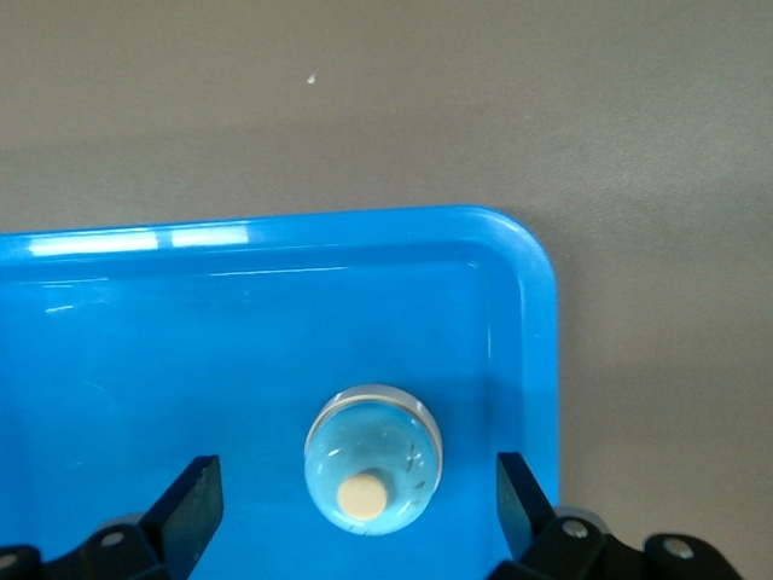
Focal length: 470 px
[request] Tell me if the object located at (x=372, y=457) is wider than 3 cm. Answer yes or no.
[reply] Yes.
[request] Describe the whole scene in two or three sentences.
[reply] A bright blue tray with a rounded corner lies on a plain greyish-brown surface. A clear, round object with a pale rim and a cream-coloured disc rests in the tray. Two black gripper fingers reach in from the bottom of the view.
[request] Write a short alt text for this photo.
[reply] A clear round object with a cream disc sits in a blue tray between two black gripper fingers.
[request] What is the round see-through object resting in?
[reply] In the blue tray
